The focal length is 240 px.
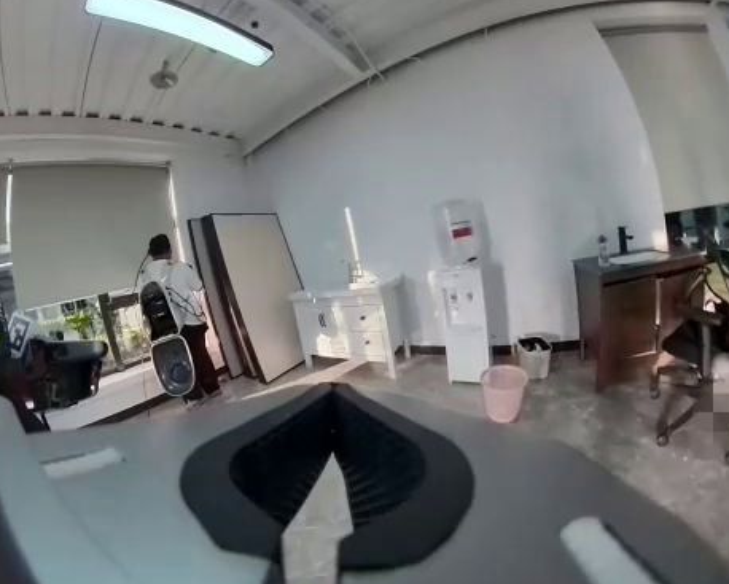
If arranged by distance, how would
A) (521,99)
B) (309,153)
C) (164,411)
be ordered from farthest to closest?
(309,153), (164,411), (521,99)

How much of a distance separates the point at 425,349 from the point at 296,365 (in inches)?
55.14

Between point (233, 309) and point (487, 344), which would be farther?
point (233, 309)

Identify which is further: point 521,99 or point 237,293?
point 237,293

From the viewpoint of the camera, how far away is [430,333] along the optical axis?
2.335 metres

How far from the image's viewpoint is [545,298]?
1773 millimetres

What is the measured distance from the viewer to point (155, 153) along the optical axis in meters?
1.825

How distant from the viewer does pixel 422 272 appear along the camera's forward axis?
2230 mm

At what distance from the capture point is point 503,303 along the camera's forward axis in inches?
76.49

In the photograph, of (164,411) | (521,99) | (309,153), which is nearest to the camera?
(521,99)

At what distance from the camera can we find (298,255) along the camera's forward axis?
9.512 ft

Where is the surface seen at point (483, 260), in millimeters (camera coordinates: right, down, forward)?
(1006, -252, 1944)

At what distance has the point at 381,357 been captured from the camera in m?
2.089

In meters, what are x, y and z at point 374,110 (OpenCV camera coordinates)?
(0.147, -1.789, 2.004)

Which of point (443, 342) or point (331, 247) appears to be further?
point (331, 247)

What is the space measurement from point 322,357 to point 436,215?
6.240 feet

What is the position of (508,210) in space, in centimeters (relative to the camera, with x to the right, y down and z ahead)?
(117.8, -62.5, 175.3)

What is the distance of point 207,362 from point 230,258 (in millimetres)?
1069

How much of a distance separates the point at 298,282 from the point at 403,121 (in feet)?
7.096

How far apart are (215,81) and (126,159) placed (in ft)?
4.469

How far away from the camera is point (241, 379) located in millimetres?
2391

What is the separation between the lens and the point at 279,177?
2.746 meters

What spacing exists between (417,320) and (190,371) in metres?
2.067
